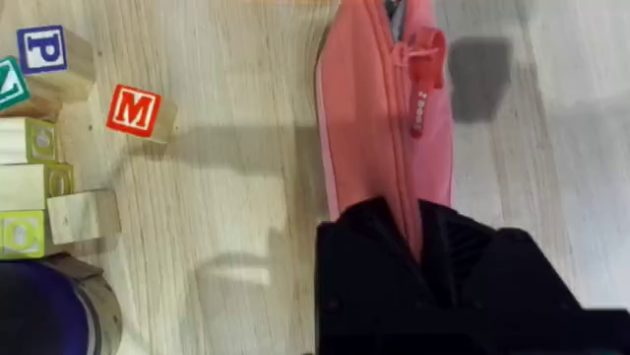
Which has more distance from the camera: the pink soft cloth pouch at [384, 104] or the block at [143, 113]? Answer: the block
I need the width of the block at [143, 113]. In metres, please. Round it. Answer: 0.03 metres
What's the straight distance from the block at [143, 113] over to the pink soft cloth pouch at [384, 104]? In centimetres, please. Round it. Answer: 15 centimetres
